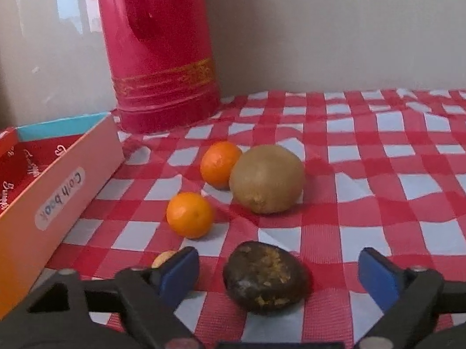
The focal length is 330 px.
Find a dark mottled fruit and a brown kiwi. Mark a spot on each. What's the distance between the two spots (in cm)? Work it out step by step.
Dark mottled fruit: pixel (267, 284), depth ≈ 14.7 cm
Brown kiwi: pixel (267, 179), depth ≈ 21.7 cm
Offset in the image plane ≈ 4.8 cm
Depth offset = 21.7 - 14.7 = 7.0 cm
Distance = √(offset in the image plane² + depth offset²) = √(4.8² + 7.0²) = 8.5 cm
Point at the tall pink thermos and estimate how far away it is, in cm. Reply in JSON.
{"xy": [157, 9], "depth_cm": 31.5}
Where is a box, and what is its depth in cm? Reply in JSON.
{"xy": [24, 224], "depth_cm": 17.3}
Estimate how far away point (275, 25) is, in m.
0.452
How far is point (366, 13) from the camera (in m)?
0.431
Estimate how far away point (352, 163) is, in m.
0.285
